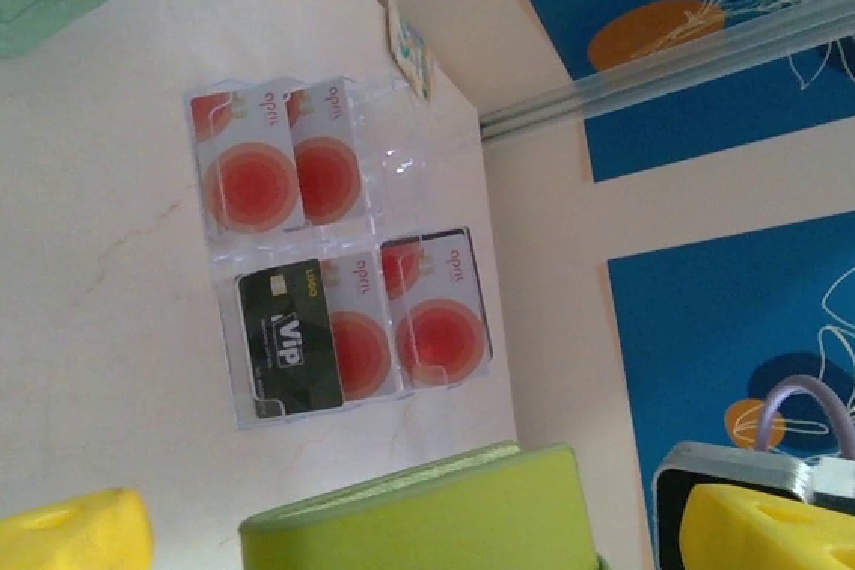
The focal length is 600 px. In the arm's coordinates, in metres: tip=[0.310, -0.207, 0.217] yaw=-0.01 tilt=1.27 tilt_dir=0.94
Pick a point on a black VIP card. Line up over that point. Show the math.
Black VIP card: pixel (281, 297)
Spot straight below the gripper: (389, 518)
Gap right in the image ≈ 0.149 m (measured in the arm's xy plane; from this camera angle, the point appears left of the landing spot)
Gap up in the image ≈ 0.139 m
Image right, in the arm's axes = (cos(yaw), sin(yaw)) = (cos(-0.01), sin(-0.01)) = (1.000, -0.010)
Image up, in the arm's axes = (-sin(yaw), cos(yaw)) = (0.010, 1.000)
Move = gap right · image right + gap up · image up = 0.149 · (1.000, -0.010) + 0.139 · (0.010, 1.000) = (0.150, 0.138) m
Goal = tip + move = (0.310, -0.207) + (0.150, 0.138) = (0.460, -0.069) m
Length of the move = √(0.150² + 0.138²) = 0.204 m
Lined up before moving (within 0.02 m)? 0.204 ≥ 0.02, so no
